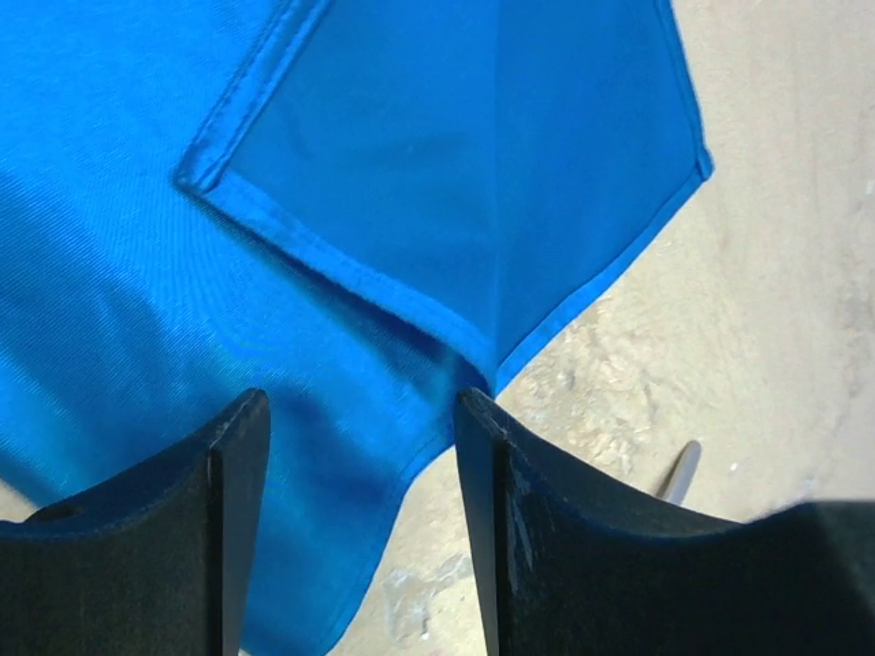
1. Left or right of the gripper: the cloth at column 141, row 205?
left
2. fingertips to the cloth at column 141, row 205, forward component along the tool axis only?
2.8 centimeters
